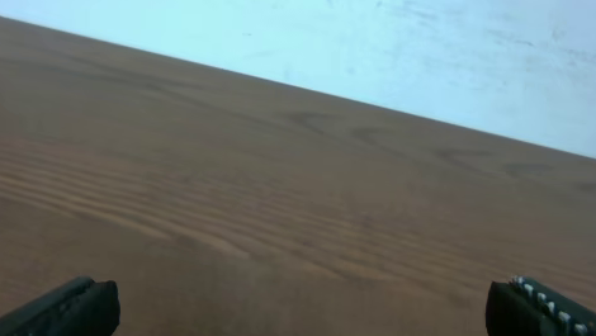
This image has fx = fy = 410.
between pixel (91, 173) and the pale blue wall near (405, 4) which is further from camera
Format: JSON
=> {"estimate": "pale blue wall near (405, 4)"}
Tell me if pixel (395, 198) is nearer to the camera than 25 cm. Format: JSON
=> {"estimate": false}
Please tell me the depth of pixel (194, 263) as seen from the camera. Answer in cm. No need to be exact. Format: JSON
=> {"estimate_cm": 31}
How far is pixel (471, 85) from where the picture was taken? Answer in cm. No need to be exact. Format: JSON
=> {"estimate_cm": 58}
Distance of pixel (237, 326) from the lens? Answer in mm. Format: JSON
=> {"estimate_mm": 273}
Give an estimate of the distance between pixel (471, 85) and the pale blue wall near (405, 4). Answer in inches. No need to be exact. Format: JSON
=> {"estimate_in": 6}
